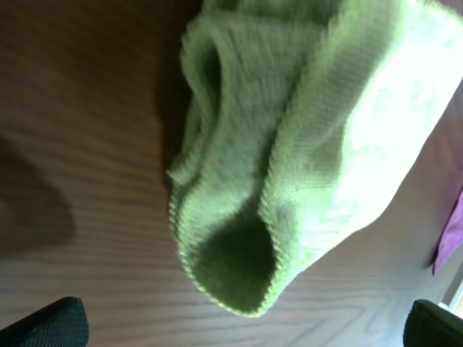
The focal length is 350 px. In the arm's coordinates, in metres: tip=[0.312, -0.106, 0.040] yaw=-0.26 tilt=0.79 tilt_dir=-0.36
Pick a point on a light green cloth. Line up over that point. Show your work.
Light green cloth: pixel (324, 78)
Going straight down, the gripper lands at: (187, 274)
Error right in the picture ≈ 0.030 m
Error up in the picture ≈ 0.059 m
Picture right, in the arm's axes = (cos(yaw), sin(yaw)) = (cos(-0.26), sin(-0.26)) = (0.966, -0.257)
Picture up, in the arm's axes = (-sin(yaw), cos(yaw)) = (0.257, 0.966)
Move = error right × picture right + error up × picture up = 0.030 × (0.966, -0.257) + 0.059 × (0.257, 0.966) = (0.044, 0.049) m
Goal = tip + move = (0.312, -0.106) + (0.044, 0.049) = (0.356, -0.057) m
Length of the move = √(0.044² + 0.049²) = 0.066 m
Already lined up (within 0.02 m)? 0.066 ≥ 0.02, so no
